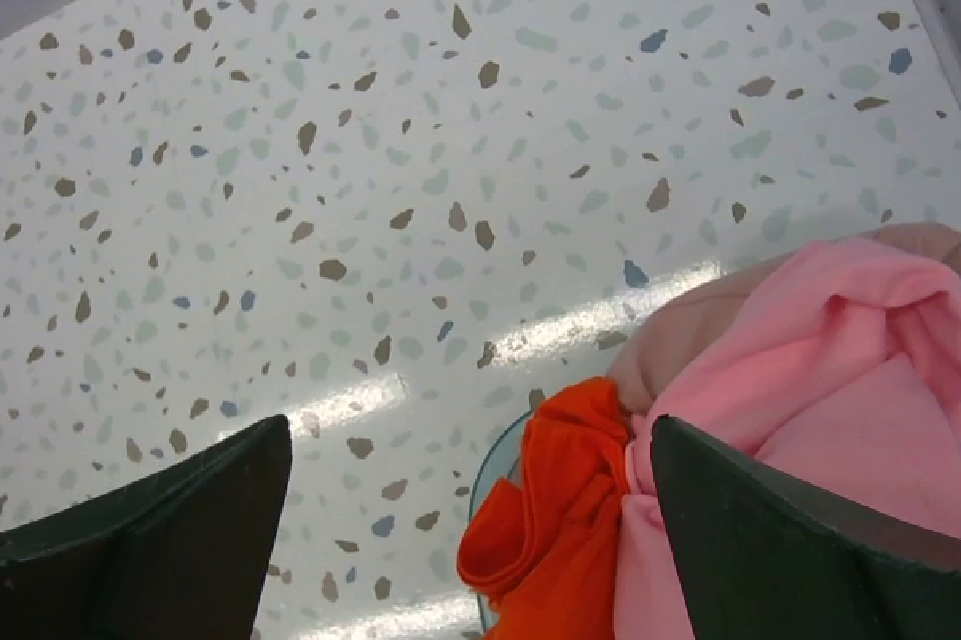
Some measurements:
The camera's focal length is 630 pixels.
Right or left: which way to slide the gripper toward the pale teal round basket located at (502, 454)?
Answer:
right
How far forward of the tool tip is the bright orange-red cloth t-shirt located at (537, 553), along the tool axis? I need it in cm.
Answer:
2.6
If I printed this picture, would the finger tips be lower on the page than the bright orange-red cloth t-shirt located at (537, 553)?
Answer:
no
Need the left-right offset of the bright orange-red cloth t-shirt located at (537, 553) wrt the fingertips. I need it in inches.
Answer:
right: 1.1
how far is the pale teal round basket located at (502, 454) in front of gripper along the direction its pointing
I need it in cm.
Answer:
13.3
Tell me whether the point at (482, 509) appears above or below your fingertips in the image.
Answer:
below
